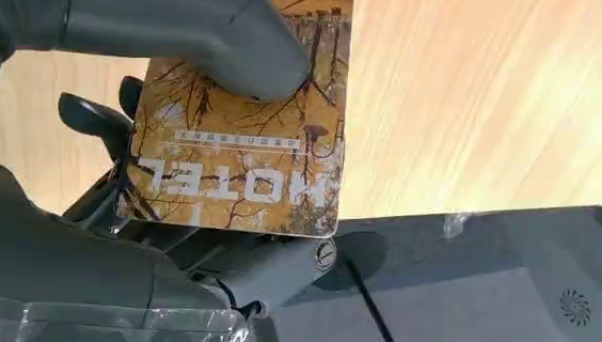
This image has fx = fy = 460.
For this image, is the camera closer to the surface at (538, 164) or not, when compared with the surface at (549, 248)?
1) No 2) Yes
2
Work out how far the surface at (549, 248) is from the surface at (538, 164).
1) 305 centimeters 2) 102 centimeters 3) 59 centimeters 4) 176 centimeters
2
How far is the surface at (556, 76) located from the surface at (497, 285)?
1) 730 centimeters 2) 473 centimeters 3) 199 centimeters 4) 306 centimeters
3
Give me the difference in range between the surface at (395, 316) and the surface at (401, 223), the first being farther.
1) 48 centimeters 2) 23 centimeters 3) 16 centimeters 4) 33 centimeters
4
What is the depth value of the surface at (397, 157)?
1) 14 centimeters 2) 66 centimeters 3) 31 centimeters 4) 7 centimeters
3
